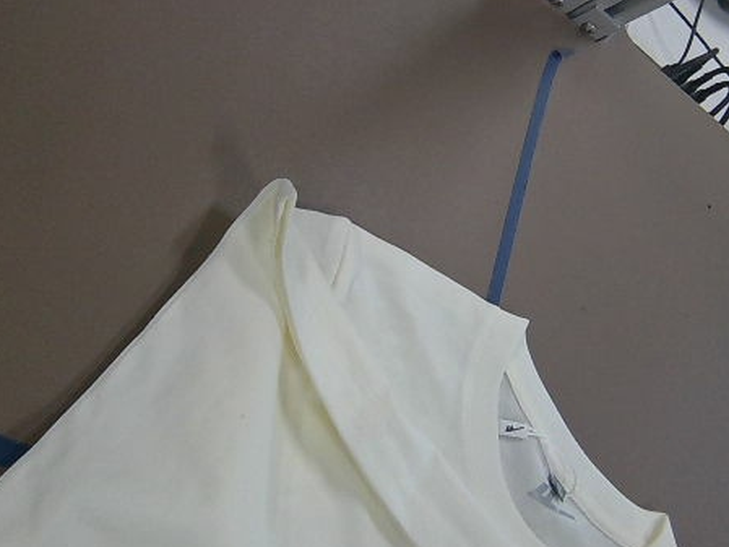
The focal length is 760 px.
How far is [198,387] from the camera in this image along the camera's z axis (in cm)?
33.1

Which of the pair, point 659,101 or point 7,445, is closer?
point 7,445

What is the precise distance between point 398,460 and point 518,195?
0.596 ft

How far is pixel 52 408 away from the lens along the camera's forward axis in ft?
0.980

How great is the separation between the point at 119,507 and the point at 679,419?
0.384m

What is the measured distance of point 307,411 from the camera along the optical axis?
358 mm

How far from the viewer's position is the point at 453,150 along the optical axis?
1.447 feet

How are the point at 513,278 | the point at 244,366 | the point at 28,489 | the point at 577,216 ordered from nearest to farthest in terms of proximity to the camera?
the point at 28,489 < the point at 244,366 < the point at 513,278 < the point at 577,216

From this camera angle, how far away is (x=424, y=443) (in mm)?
394

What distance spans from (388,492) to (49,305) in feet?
0.601

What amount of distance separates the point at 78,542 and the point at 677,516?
1.274 feet

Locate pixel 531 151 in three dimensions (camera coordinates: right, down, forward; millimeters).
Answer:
(106, -77, 478)

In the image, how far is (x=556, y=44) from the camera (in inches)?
19.98

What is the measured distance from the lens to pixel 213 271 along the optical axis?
1.128 feet

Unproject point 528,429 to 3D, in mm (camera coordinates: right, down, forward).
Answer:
(94, 89, 438)

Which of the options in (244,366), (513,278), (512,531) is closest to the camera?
(244,366)

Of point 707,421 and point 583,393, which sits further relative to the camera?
point 707,421

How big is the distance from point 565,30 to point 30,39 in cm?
35.0

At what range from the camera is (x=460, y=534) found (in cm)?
39.7

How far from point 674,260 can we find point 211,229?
1.167 ft

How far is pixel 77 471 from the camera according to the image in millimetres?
294

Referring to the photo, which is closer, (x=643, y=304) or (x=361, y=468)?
(x=361, y=468)

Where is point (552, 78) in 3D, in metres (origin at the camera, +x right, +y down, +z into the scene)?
(0.125, -0.130, 0.501)
